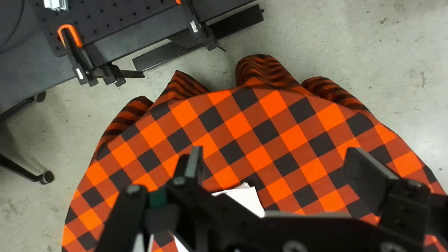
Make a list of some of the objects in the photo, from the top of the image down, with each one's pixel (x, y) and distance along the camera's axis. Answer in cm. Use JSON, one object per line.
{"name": "black perforated metal board", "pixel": [93, 20], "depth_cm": 43.7}
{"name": "black orange clamp", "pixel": [201, 32], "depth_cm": 39.6}
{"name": "black orange clamp", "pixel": [83, 69], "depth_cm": 42.9}
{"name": "black caster wheel", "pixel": [40, 97], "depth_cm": 130.0}
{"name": "orange black checkered tablecloth", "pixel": [289, 140], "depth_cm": 51.6}
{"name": "black caster wheel", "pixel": [47, 177], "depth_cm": 142.9}

